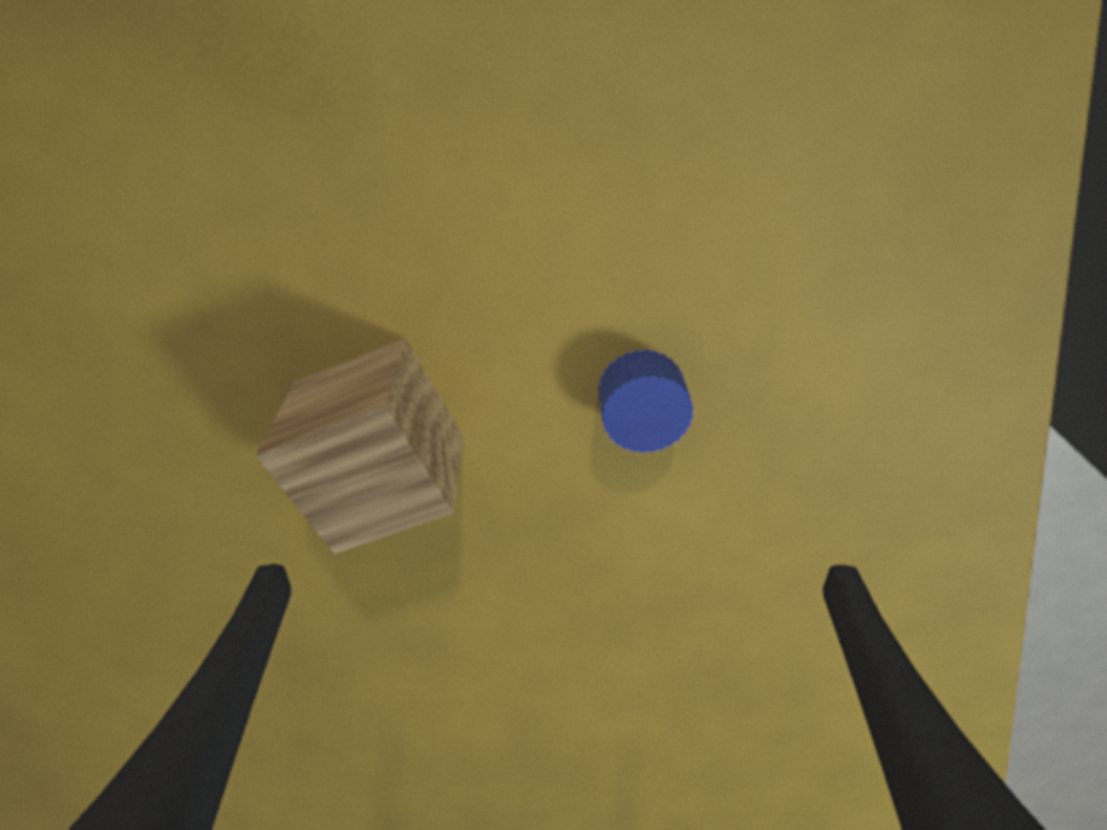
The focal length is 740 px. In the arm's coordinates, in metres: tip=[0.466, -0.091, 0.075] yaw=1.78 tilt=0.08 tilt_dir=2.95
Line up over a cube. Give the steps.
Cube: at (365, 448)
Where the gripper would land: (545, 312)
Offset right in the picture: about -0.053 m
Offset up in the picture: about -0.022 m
Picture right, in the arm's axes = (cos(yaw), sin(yaw)) = (cos(1.78), sin(1.78)) = (-0.208, 0.978)
Picture up, in the arm's axes = (-sin(yaw), cos(yaw)) = (-0.978, -0.208)
Move = offset right * picture right + offset up * picture up = -0.053 * (-0.208, 0.978) + (-0.022) * (-0.978, -0.208) = (0.033, -0.047) m
Goal = tip + move = (0.466, -0.091) + (0.033, -0.047) = (0.499, -0.138) m
Distance to move = sqrt(0.033^2 + (-0.047)^2) = 0.057 m
Lined up before the move (within 0.02 m)? 0.057 >= 0.02, so no
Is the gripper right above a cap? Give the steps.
Cap: at (644, 402)
Where the gripper would land: (545, 312)
Offset right in the picture: about 0.031 m
Offset up in the picture: about -0.023 m
Picture right, in the arm's axes = (cos(yaw), sin(yaw)) = (cos(1.78), sin(1.78)) = (-0.208, 0.978)
Picture up, in the arm's axes = (-sin(yaw), cos(yaw)) = (-0.978, -0.208)
Move = offset right * picture right + offset up * picture up = 0.031 * (-0.208, 0.978) + (-0.023) * (-0.978, -0.208) = (0.016, 0.035) m
Goal = tip + move = (0.466, -0.091) + (0.016, 0.035) = (0.482, -0.056) m
Distance to move = sqrt(0.016^2 + 0.035^2) = 0.038 m
Lined up (within 0.02 m)? 0.038 >= 0.02, so no
